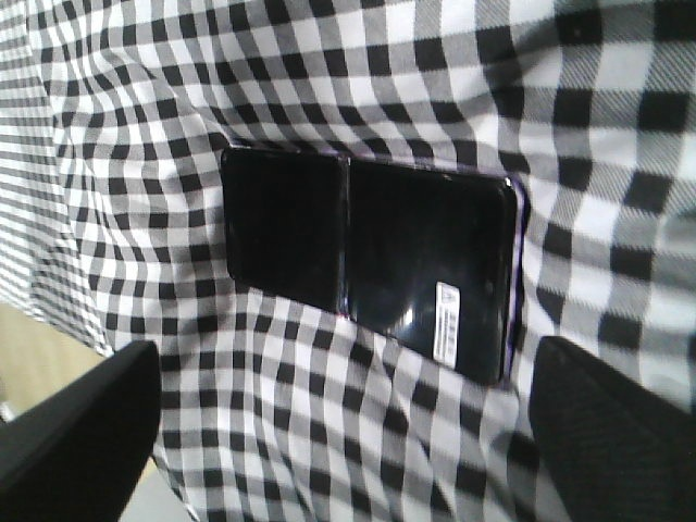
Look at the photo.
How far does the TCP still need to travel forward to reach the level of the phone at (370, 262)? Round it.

The phone at (370, 262) is 11 cm ahead.

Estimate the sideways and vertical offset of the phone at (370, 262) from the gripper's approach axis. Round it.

Move the gripper 1 cm right and 2 cm down.

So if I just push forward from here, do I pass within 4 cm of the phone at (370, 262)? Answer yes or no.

Yes

